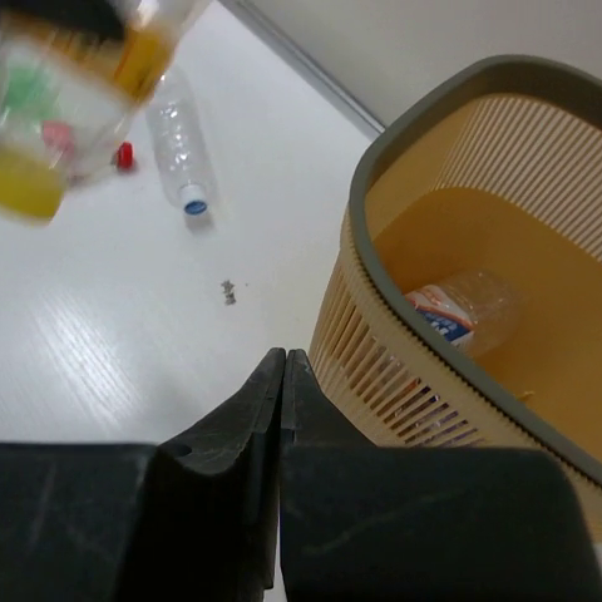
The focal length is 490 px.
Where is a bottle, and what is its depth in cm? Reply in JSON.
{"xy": [178, 144], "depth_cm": 61.5}
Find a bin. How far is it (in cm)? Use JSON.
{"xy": [529, 174], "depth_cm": 37.0}
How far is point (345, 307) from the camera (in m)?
0.252
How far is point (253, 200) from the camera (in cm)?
60.6
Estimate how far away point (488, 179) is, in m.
0.381
